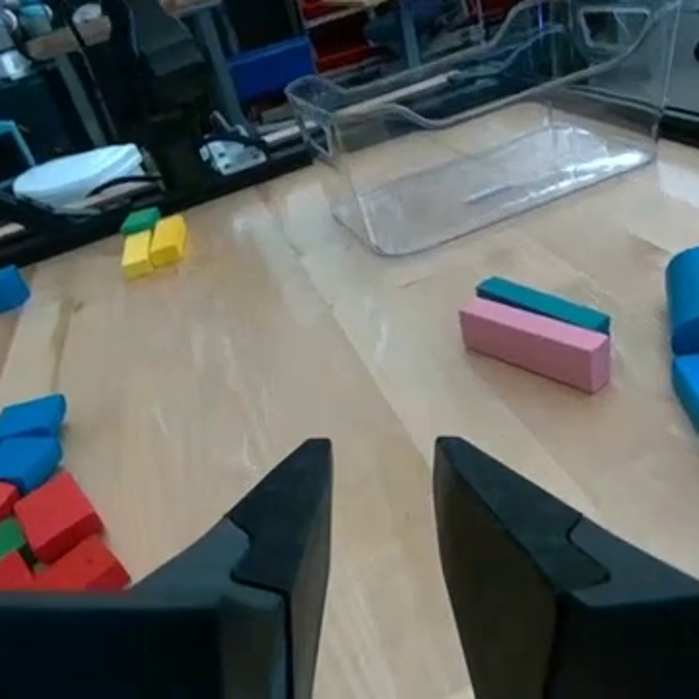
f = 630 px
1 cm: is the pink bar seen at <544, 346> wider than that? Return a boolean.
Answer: true
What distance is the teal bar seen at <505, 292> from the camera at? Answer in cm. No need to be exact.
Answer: The z-distance from the camera to the teal bar seen at <505, 292> is 32 cm.
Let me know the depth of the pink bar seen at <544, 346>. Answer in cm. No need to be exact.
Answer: The z-distance from the camera to the pink bar seen at <544, 346> is 29 cm.
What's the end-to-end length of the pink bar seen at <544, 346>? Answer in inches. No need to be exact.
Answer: Along its longest axis, the pink bar seen at <544, 346> measures 3 in.
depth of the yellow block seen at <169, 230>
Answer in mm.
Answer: Seen from the camera, the yellow block seen at <169, 230> lies at a depth of 570 mm.
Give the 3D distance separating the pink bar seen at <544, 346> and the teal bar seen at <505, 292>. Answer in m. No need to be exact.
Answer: The segment joining the pink bar seen at <544, 346> and the teal bar seen at <505, 292> has a length of 0.04 m.
